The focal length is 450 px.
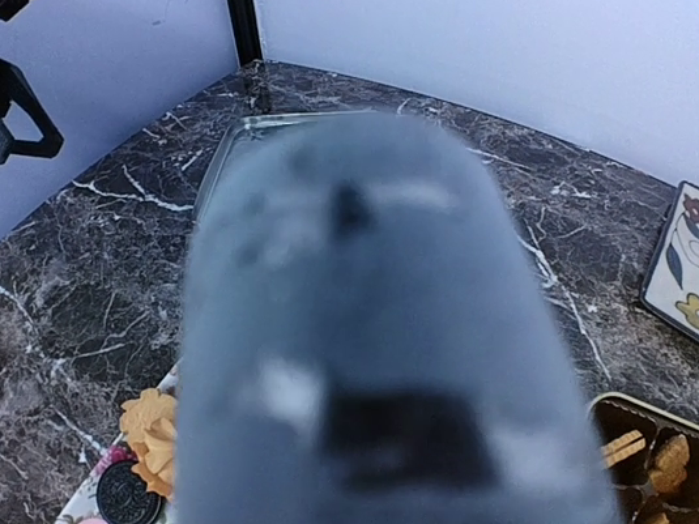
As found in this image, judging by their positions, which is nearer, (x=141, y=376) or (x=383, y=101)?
(x=141, y=376)

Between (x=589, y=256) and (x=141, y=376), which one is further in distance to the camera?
(x=589, y=256)

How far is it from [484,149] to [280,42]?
392 millimetres

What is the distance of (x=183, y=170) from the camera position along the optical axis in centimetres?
46.0

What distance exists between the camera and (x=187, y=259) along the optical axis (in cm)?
37.1

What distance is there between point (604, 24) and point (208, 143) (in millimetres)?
463

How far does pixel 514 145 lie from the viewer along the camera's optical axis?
45.9 cm

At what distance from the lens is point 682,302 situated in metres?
0.297

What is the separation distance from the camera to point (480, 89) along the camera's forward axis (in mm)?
519

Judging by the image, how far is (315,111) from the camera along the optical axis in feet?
1.722

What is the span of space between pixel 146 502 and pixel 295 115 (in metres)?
0.436

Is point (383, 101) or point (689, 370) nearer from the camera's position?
point (689, 370)

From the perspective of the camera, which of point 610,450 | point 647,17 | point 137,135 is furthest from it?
point 137,135

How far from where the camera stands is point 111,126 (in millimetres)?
534

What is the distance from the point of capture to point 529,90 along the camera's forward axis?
1.578 feet

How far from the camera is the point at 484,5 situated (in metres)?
0.442

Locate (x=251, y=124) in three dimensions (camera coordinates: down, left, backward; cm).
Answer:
(-16.2, 11.6, -50.5)

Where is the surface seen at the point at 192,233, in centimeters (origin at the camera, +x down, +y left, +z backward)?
(-2.7, 14.3, -39.2)

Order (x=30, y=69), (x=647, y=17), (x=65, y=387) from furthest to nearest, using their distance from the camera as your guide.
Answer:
(x=30, y=69) → (x=647, y=17) → (x=65, y=387)

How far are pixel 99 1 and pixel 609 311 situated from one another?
0.648 m

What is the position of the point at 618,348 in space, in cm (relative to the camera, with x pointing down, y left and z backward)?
(6.4, -20.1, -28.8)

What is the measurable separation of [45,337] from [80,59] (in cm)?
35.5

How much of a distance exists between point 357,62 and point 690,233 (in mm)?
480
